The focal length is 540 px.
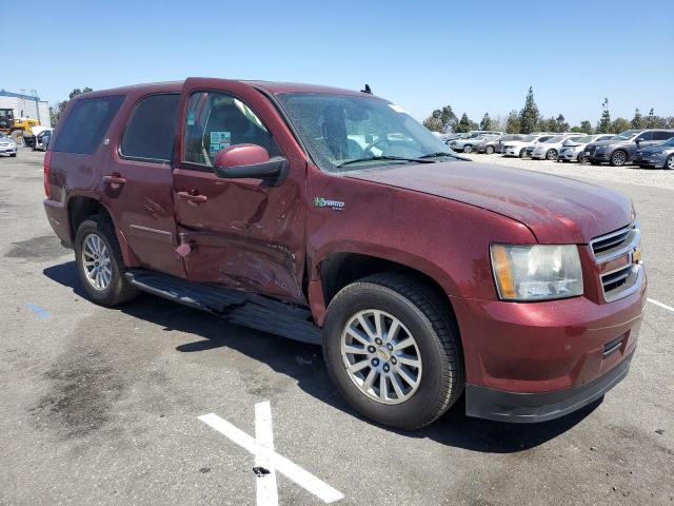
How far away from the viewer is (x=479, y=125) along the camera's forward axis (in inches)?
2943

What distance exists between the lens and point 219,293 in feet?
13.5

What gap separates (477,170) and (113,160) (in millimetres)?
3031

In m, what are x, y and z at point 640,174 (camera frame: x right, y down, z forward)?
(11.70, -3.02, 20.92)

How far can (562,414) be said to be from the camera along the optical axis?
2.66 metres

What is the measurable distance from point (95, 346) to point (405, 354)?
8.65 ft

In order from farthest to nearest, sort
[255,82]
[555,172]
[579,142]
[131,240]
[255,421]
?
[579,142] → [555,172] → [131,240] → [255,82] → [255,421]

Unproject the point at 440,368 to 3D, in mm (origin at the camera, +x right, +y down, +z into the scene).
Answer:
(524, 582, 2744)

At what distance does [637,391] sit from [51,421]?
3.67 meters

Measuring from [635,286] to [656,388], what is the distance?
3.65ft

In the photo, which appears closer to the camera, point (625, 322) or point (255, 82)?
point (625, 322)

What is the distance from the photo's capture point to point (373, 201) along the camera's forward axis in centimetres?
294

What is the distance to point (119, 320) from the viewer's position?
15.8 feet

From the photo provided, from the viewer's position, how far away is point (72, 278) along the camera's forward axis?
6.25m

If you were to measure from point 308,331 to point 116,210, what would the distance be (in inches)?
85.0

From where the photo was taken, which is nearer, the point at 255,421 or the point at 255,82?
the point at 255,421

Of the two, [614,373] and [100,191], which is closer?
[614,373]

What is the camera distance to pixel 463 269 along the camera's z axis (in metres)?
2.61

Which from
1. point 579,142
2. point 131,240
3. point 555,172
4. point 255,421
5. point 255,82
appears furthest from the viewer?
point 579,142

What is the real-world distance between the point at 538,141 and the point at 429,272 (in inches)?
1302

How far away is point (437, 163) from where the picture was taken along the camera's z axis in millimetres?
3695

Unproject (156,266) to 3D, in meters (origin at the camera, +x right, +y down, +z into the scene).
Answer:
(-1.50, 0.11, 4.50)

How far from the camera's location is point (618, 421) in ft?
10.5
